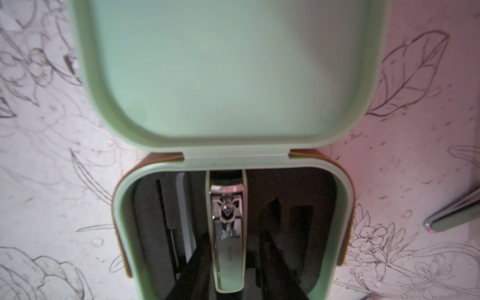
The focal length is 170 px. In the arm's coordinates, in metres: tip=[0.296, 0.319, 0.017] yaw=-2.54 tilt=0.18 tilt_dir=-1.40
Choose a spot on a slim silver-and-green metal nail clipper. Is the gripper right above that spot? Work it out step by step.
Slim silver-and-green metal nail clipper: at (228, 249)
Where the gripper would land: (237, 242)
Error right in the picture ≈ -0.005 m
Error up in the picture ≈ 0.006 m (measured parallel to the ground, though from here the point appears below the landing spot)
Picture right, in the arm's axes = (cos(yaw), sin(yaw)) = (cos(-2.54), sin(-2.54)) = (-0.824, -0.566)
Picture up, in the arm's axes = (-sin(yaw), cos(yaw)) = (0.566, -0.824)
Move = error right × picture right + error up × picture up = -0.005 × (-0.824, -0.566) + 0.006 × (0.566, -0.824) = (0.008, -0.002) m
New position = tip + move = (0.296, 0.319) + (0.008, -0.002) = (0.304, 0.317) m
Length of the move = √(0.008² + (-0.002)²) = 0.008 m
Lined up (within 0.02 m)? 0.008 < 0.02, so yes
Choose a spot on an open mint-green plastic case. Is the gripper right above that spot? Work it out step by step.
Open mint-green plastic case: at (122, 207)
Where the gripper would land: (237, 242)
Error right in the picture ≈ -0.051 m
Error up in the picture ≈ 0.032 m
Picture right, in the arm's axes = (cos(yaw), sin(yaw)) = (cos(-2.54), sin(-2.54)) = (-0.824, -0.566)
Picture up, in the arm's axes = (-sin(yaw), cos(yaw)) = (0.566, -0.824)
Move = error right × picture right + error up × picture up = -0.051 × (-0.824, -0.566) + 0.032 × (0.566, -0.824) = (0.060, 0.002) m
New position = tip + move = (0.296, 0.319) + (0.060, 0.002) = (0.356, 0.321) m
Length of the move = √(0.060² + 0.002²) = 0.060 m
Lined up (within 0.02 m)? 0.060 ≥ 0.02, so no
